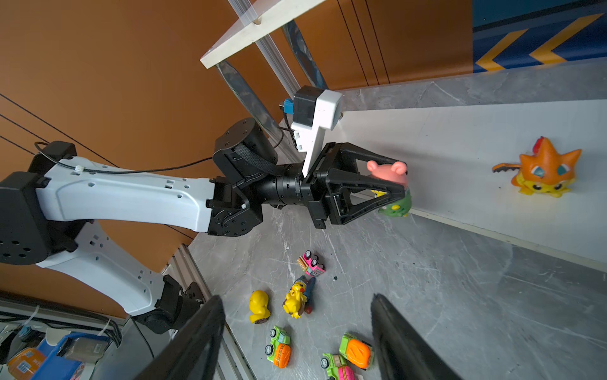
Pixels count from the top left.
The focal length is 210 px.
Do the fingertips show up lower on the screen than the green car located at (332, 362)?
no
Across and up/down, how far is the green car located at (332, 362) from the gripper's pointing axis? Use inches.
2.0 inches right; 10.0 inches down
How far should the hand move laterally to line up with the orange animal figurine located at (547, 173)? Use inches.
9.5 inches right
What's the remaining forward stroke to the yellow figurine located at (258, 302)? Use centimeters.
21.1 centimeters
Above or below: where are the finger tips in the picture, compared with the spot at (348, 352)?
above
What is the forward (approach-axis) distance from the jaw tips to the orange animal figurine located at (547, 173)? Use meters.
0.120 meters
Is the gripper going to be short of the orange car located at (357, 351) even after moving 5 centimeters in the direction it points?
yes
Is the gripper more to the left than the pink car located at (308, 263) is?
yes
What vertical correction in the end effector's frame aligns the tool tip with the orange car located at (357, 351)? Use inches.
8.7 inches down
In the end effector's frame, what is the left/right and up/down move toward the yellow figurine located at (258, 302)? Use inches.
2.8 inches left; 11.5 inches down
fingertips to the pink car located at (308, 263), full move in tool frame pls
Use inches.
1.1 inches right; 8.7 inches down; 9.3 inches forward
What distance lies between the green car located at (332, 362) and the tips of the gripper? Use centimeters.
27.6 centimeters
